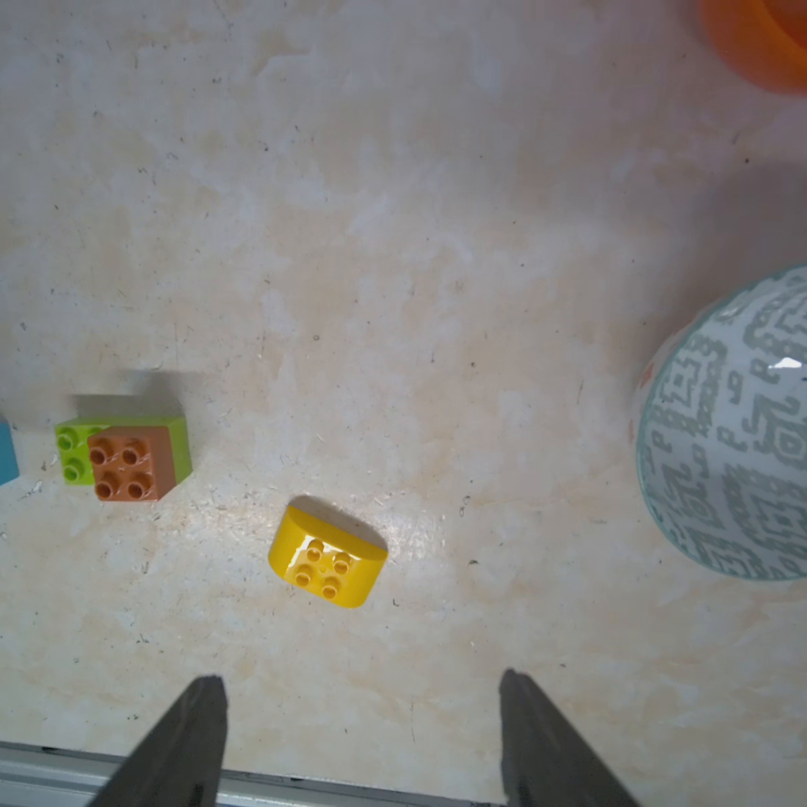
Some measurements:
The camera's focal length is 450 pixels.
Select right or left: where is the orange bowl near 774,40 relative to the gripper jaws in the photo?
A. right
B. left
A
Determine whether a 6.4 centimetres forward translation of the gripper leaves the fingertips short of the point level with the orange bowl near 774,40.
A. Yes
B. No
A
